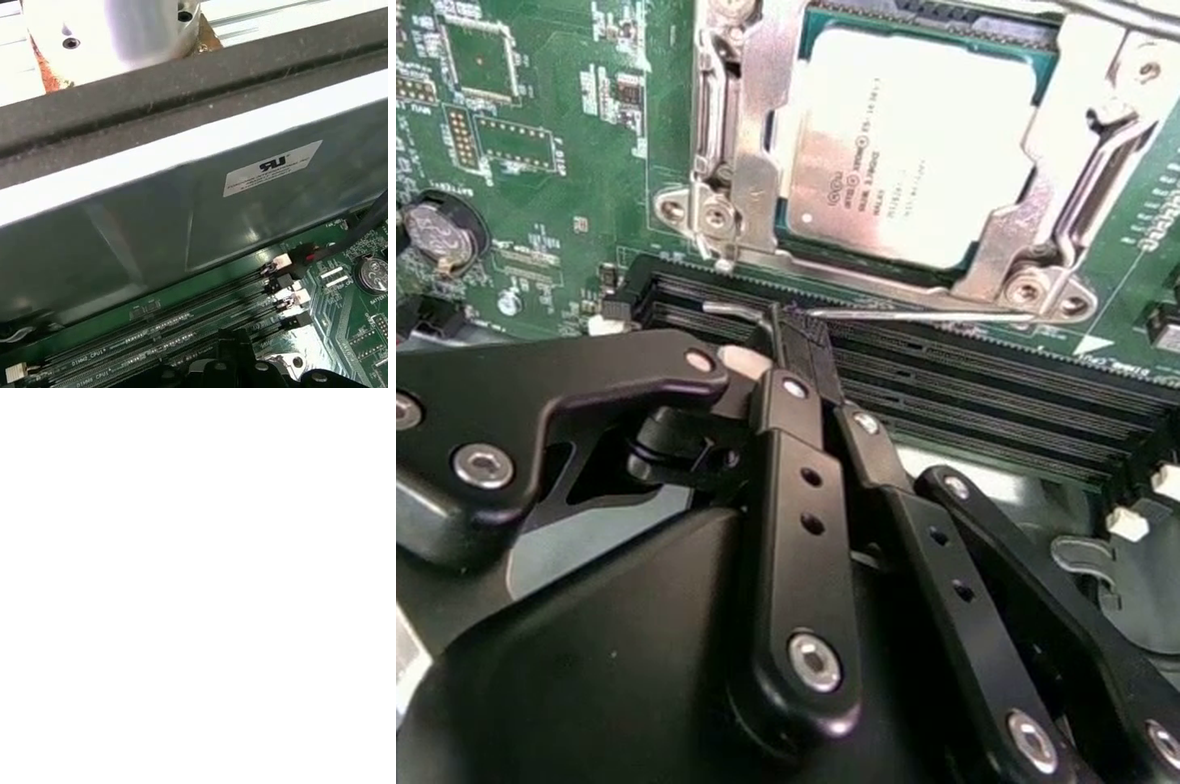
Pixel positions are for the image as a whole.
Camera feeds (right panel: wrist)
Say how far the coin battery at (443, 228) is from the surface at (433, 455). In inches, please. 4.8 inches.
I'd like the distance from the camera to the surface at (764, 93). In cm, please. 12.1 centimeters.
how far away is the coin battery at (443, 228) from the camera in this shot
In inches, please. 6.5 inches.
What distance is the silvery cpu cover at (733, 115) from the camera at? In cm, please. 12.7 centimeters.
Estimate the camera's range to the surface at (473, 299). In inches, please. 7.6 inches.
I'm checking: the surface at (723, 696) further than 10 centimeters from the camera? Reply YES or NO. NO.
